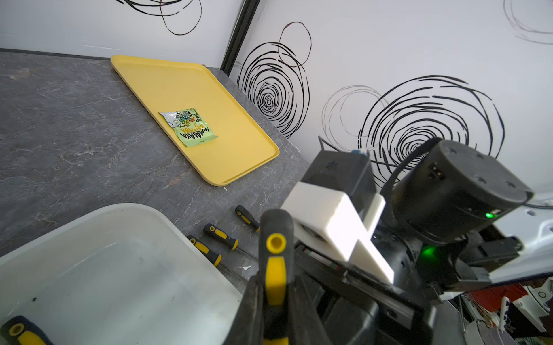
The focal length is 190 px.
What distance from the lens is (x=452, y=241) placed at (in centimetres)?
14.0

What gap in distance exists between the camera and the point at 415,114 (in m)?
0.528

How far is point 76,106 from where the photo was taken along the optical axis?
1.081 ft

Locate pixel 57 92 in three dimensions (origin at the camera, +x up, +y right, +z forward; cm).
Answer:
(13.0, -36.7, 32.6)

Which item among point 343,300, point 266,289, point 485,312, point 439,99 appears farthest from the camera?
point 485,312

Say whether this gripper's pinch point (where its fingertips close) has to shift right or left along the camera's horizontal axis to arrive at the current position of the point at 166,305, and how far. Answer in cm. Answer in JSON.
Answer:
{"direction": "left", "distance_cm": 13.4}

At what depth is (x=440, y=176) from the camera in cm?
13.2

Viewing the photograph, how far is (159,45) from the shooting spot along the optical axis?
0.532 metres

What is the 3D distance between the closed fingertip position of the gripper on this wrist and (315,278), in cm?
5.2

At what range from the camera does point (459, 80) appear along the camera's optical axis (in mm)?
465

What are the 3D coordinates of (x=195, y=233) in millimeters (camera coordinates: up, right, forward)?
(-90, -128, 314)

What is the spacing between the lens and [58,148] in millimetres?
279

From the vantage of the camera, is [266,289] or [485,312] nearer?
[266,289]

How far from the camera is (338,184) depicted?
91mm

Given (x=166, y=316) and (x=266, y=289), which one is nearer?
(x=266, y=289)

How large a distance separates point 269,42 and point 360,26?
294 mm

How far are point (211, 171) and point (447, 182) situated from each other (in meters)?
0.369

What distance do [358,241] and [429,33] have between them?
60.6cm

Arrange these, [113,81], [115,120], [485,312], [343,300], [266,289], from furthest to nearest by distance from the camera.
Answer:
1. [485,312]
2. [113,81]
3. [115,120]
4. [343,300]
5. [266,289]

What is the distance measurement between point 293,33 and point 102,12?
0.485 metres

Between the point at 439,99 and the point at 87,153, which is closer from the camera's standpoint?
the point at 87,153

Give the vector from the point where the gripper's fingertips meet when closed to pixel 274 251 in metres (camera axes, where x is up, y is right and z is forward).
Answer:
(0.020, 0.000, -0.014)

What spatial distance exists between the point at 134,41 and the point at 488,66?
838 millimetres

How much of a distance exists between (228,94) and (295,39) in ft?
0.902

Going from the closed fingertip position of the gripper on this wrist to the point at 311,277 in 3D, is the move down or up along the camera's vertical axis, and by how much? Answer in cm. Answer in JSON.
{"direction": "down", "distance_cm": 1.9}

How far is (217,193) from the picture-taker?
0.383 metres

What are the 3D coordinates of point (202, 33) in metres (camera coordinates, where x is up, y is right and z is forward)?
(0.416, -0.226, 0.606)
